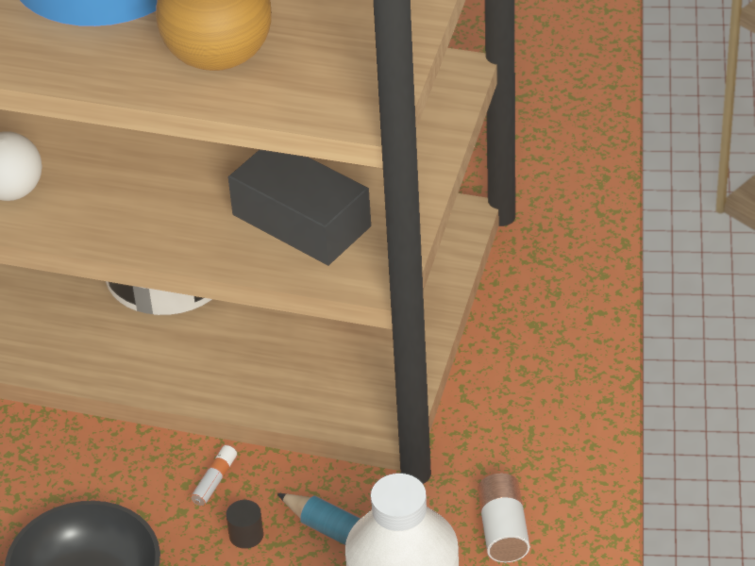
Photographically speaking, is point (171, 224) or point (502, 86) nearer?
point (171, 224)

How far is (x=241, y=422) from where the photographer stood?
5.089ft

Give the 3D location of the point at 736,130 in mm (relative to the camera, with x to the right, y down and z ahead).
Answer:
(453, -192, 3061)

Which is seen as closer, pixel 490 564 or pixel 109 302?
pixel 490 564

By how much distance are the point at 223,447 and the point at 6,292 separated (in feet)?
0.672

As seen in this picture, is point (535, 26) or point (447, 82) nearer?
point (447, 82)

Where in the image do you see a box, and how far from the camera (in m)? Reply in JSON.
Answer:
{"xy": [300, 203], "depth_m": 1.450}

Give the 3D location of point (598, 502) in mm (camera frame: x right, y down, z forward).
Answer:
(138, 137, 1514)

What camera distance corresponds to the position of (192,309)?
1.622m

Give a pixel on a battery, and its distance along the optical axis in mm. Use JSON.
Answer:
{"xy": [213, 475], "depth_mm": 1529}

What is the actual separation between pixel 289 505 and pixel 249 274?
154 mm

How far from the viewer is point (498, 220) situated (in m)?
1.684

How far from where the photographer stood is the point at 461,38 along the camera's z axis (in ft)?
6.003

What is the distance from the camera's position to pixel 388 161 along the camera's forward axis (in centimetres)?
133.2

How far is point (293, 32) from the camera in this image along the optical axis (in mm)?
1410

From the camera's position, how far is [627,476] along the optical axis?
152.7cm

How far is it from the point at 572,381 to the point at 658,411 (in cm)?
117.5

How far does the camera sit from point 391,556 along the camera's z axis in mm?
1333

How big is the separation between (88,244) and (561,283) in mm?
344
